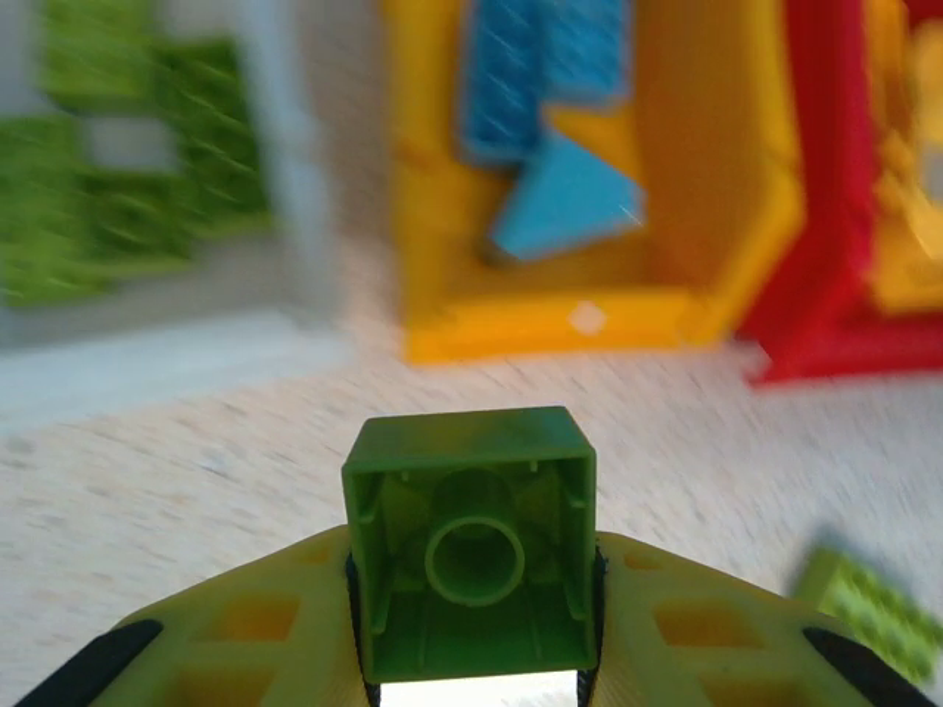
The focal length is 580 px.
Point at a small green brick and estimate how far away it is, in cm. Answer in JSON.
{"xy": [201, 95], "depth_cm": 19.1}
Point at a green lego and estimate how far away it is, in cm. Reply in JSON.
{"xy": [473, 504], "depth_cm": 8.2}
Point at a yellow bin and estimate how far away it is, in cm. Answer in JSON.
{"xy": [705, 139], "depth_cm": 19.9}
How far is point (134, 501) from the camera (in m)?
0.20
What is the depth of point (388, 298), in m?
0.23
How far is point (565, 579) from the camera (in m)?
0.09
